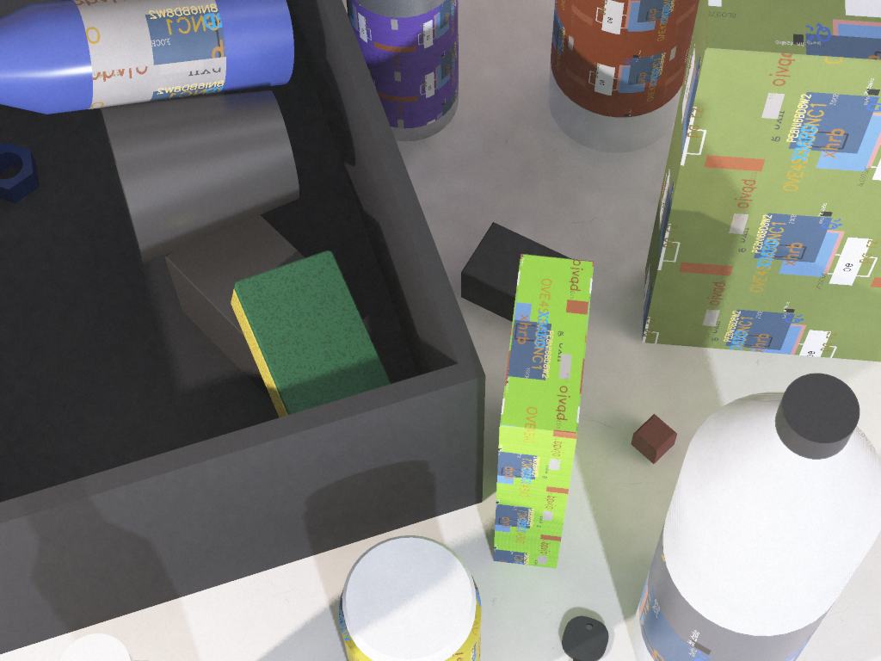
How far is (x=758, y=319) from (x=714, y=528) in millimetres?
292

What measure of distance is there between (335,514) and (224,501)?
84 mm

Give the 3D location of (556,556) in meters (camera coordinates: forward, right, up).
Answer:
(0.894, 0.065, -0.127)

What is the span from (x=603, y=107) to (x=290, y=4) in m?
0.226

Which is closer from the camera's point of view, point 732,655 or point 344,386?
point 732,655

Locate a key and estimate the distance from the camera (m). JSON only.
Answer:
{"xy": [585, 639], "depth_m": 0.889}

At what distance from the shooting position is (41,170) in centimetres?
103.9

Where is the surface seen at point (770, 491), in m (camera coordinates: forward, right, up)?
(0.643, 0.133, -0.065)

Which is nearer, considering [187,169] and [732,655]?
[732,655]

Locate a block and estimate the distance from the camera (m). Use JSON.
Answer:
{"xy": [654, 438], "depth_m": 0.929}

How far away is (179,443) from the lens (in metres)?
0.948

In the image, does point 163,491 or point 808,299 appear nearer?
point 163,491

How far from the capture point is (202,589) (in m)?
0.907

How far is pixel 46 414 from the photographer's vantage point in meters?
0.958

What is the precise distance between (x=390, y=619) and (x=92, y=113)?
453 millimetres

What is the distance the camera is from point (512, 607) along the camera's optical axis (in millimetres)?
902

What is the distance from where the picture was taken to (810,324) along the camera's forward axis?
93.7 cm

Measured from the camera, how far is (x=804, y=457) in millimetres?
623

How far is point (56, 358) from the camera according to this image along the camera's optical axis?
3.201ft
